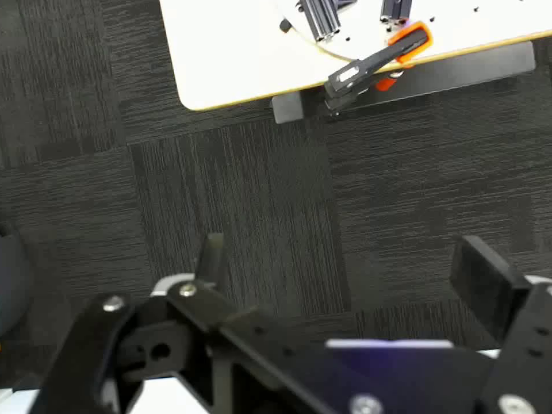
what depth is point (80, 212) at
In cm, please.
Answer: 139.2 cm
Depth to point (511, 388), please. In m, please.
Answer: 0.075 m
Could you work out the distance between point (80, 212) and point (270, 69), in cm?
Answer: 115.6 cm
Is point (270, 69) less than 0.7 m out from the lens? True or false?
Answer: True
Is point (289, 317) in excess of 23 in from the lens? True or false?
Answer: True
